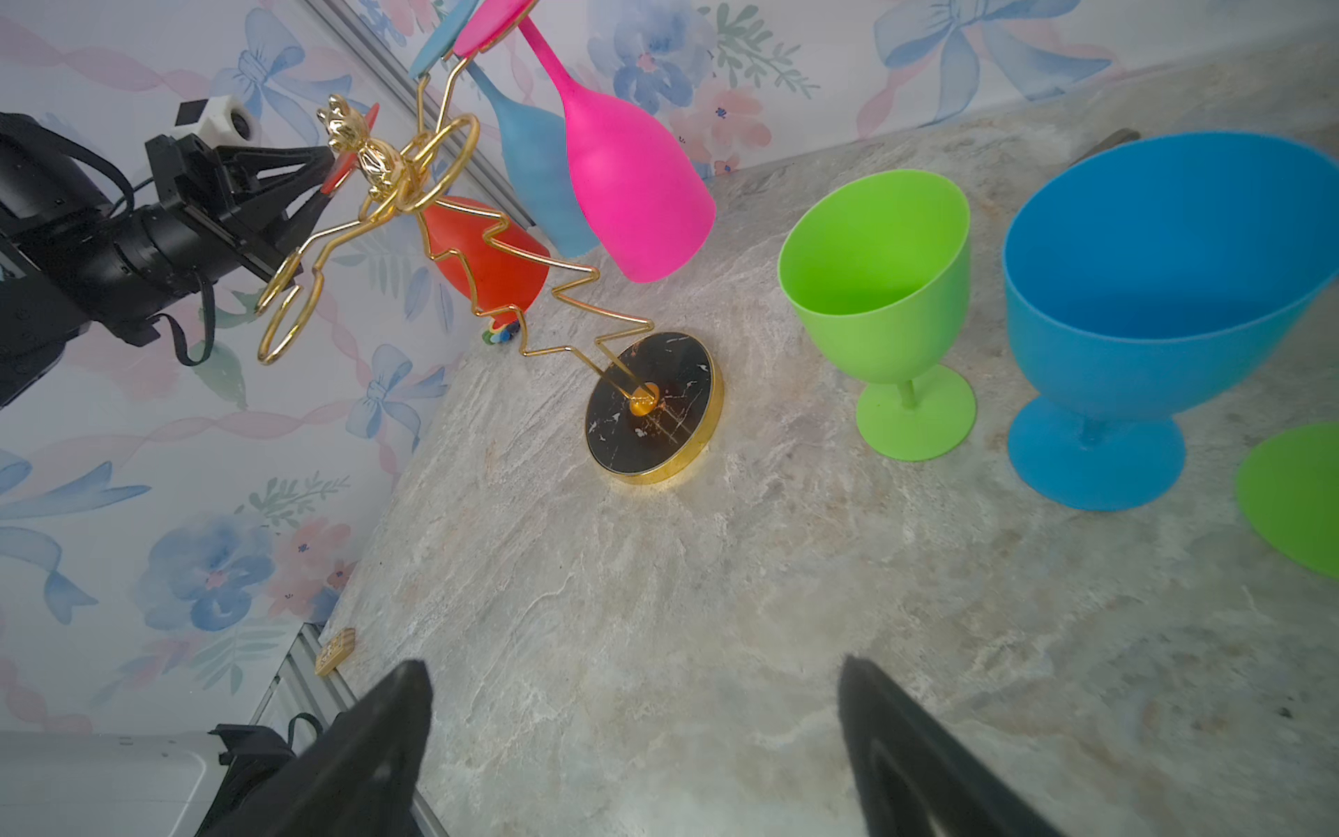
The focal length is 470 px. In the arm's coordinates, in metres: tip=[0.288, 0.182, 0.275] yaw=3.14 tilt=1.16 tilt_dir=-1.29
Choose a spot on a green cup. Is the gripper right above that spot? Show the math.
Green cup: at (876, 254)
Spot straight below the gripper: (870, 737)
Error right in the picture ≈ 0.086 m
Error up in the picture ≈ 0.208 m
Picture right, in the arm's axes = (cos(yaw), sin(yaw)) = (cos(3.14), sin(3.14)) = (-1.000, 0.002)
Picture up, in the arm's axes = (-sin(yaw), cos(yaw)) = (-0.002, -1.000)
Move = error right * picture right + error up * picture up = 0.086 * (-1.000, 0.002) + 0.208 * (-0.002, -1.000) = (-0.086, -0.208) m
Goal = tip + move = (0.288, 0.182) + (-0.086, -0.208) = (0.202, -0.026) m
Distance to move = sqrt((-0.086)^2 + (-0.208)^2) = 0.225 m
Lined up (within 0.02 m)? 0.225 >= 0.02, so no
